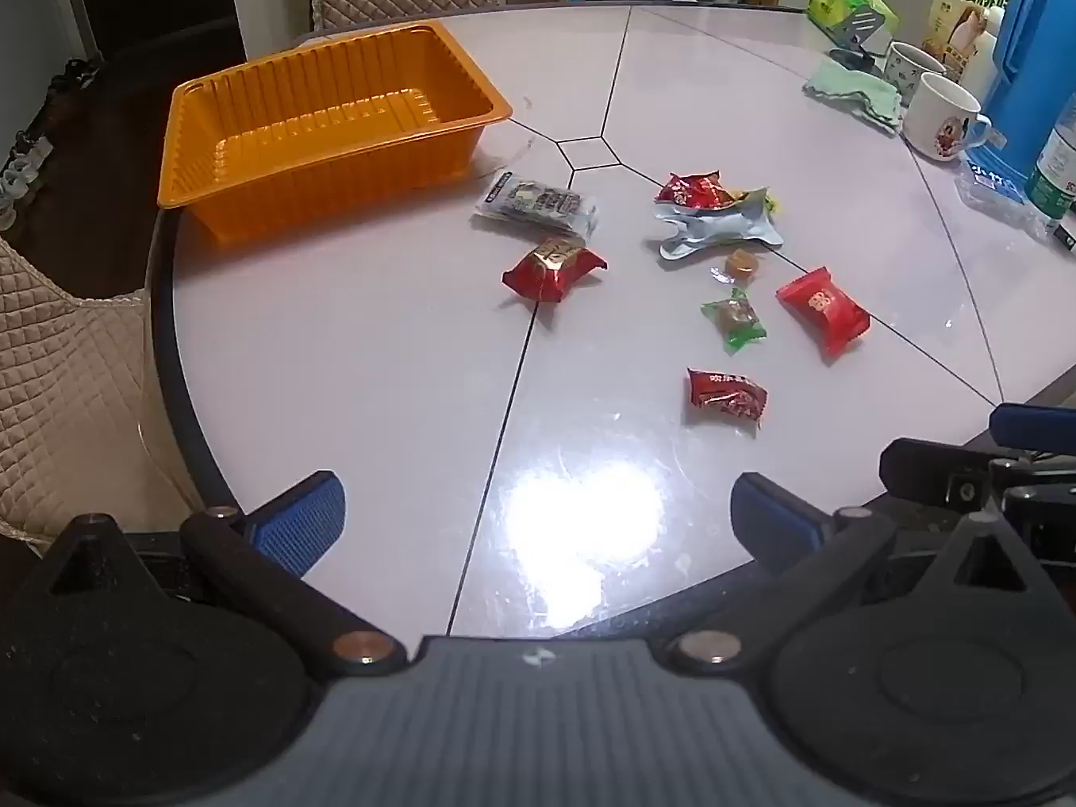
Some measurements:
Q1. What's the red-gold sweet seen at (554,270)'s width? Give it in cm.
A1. 3.6cm.

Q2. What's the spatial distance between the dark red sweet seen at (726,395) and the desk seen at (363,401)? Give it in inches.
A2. 8.6in.

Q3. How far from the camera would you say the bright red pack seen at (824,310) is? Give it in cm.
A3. 38.0cm.

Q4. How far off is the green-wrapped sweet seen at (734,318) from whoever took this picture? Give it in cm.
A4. 38.2cm.

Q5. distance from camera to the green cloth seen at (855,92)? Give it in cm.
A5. 59.8cm.

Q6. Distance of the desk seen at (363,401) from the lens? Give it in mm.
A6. 346mm.

